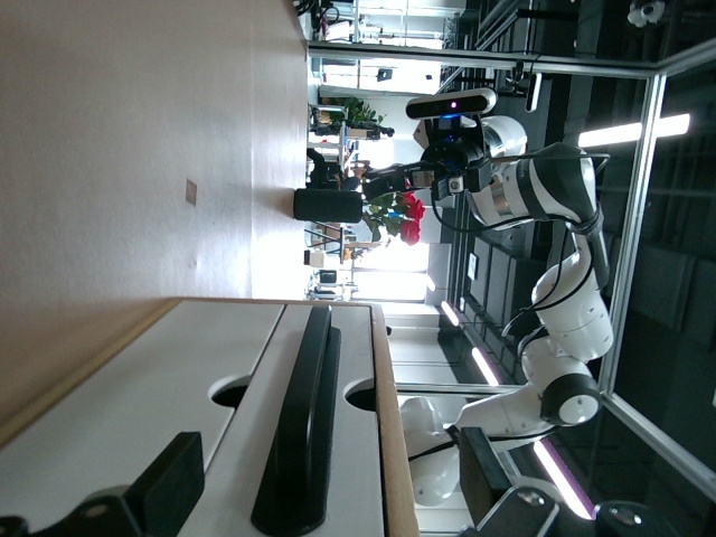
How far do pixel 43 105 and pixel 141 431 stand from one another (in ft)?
0.62

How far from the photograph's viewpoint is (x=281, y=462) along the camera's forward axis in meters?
0.18

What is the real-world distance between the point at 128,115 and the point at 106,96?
28 mm

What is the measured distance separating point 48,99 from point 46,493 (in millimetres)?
208

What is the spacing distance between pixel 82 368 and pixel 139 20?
268 mm

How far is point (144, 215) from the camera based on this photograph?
0.36 metres

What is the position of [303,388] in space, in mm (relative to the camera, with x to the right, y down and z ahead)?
(-28, 56, 210)

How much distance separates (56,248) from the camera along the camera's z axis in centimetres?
25.7

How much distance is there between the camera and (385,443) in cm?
22.0

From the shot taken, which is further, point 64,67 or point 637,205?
point 637,205

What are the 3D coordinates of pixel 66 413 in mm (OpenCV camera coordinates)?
(-164, 78, 239)

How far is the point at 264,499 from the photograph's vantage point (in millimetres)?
180

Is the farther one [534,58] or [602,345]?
[534,58]

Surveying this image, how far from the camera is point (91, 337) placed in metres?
0.29

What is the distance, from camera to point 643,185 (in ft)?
4.92

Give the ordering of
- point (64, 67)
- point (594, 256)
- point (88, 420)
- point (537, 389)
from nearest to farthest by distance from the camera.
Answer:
point (88, 420), point (64, 67), point (594, 256), point (537, 389)

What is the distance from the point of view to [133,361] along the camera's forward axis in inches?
11.63
